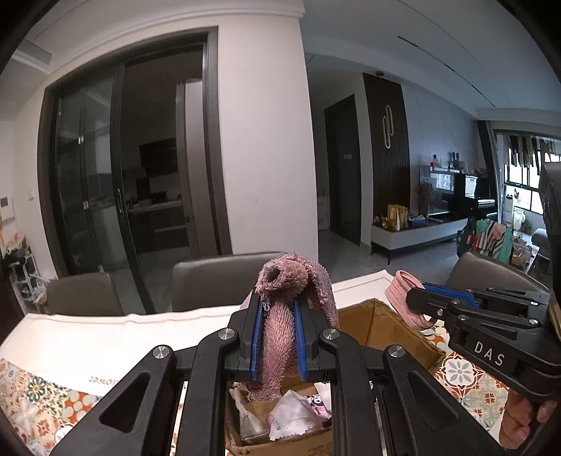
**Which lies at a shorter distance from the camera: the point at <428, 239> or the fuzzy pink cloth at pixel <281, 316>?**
fuzzy pink cloth at pixel <281, 316>

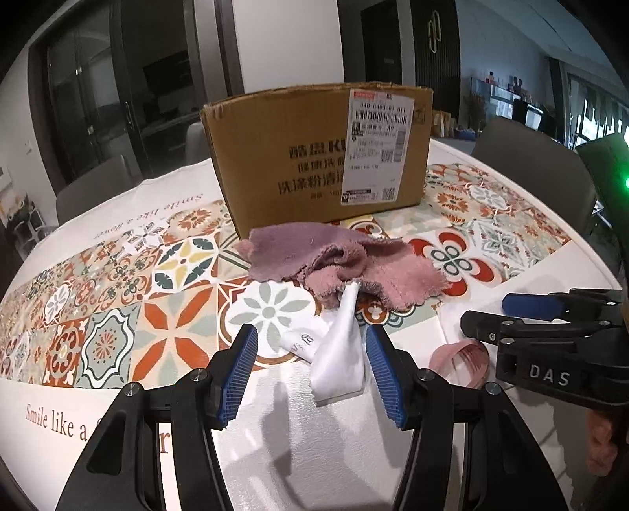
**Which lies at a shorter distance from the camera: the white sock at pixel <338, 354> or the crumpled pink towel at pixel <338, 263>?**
white sock

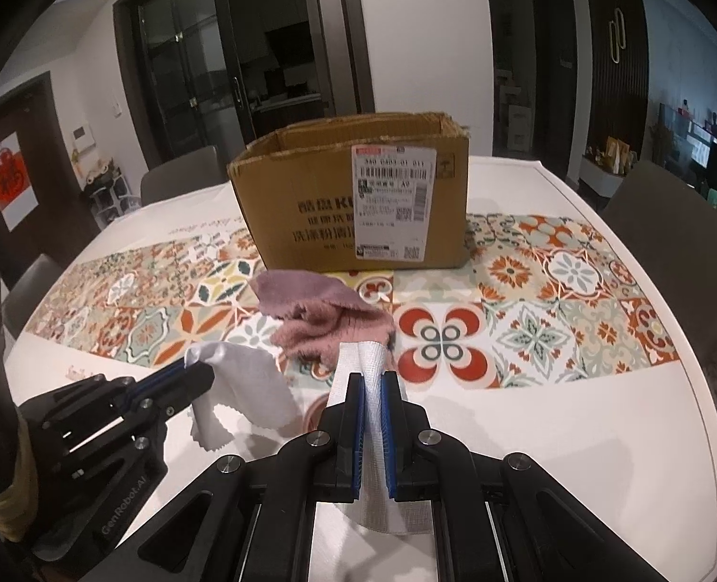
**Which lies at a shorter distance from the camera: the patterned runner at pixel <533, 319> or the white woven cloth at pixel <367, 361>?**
white woven cloth

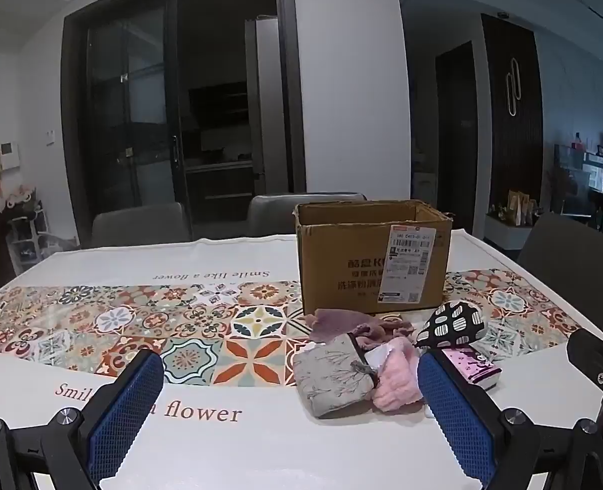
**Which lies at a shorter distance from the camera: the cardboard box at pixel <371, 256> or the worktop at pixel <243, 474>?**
worktop

